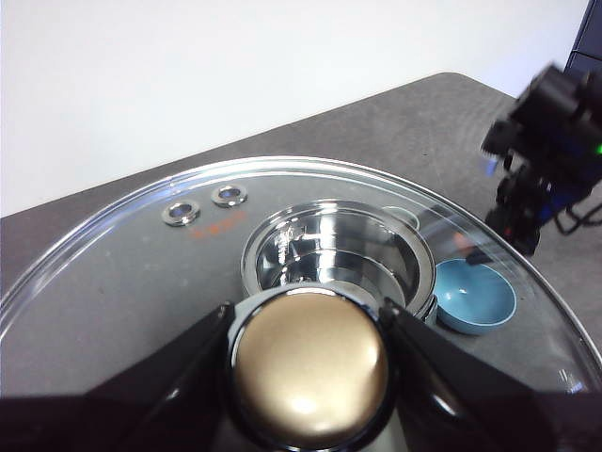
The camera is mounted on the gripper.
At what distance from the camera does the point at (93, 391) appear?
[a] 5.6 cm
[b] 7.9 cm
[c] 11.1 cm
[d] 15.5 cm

[b]

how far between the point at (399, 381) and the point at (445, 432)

2.4 cm.

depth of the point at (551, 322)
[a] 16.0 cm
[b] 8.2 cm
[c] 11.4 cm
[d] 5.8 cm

[a]

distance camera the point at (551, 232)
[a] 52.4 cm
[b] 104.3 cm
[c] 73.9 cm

[c]

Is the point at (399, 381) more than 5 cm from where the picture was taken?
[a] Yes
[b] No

[a]

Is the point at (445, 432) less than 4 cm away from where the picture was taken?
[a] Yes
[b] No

[b]

